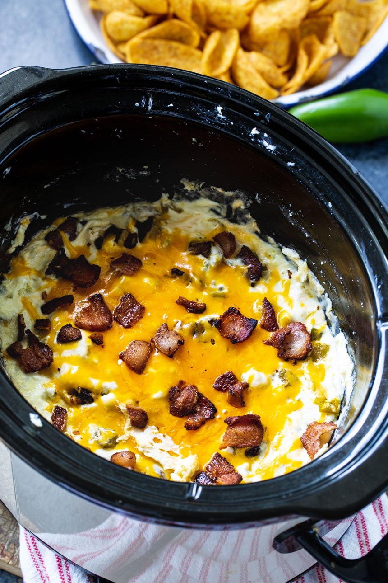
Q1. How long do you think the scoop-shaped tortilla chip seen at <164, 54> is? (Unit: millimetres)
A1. 49

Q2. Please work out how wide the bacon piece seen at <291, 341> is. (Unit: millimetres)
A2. 24

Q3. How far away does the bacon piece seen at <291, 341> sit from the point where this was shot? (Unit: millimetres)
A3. 471

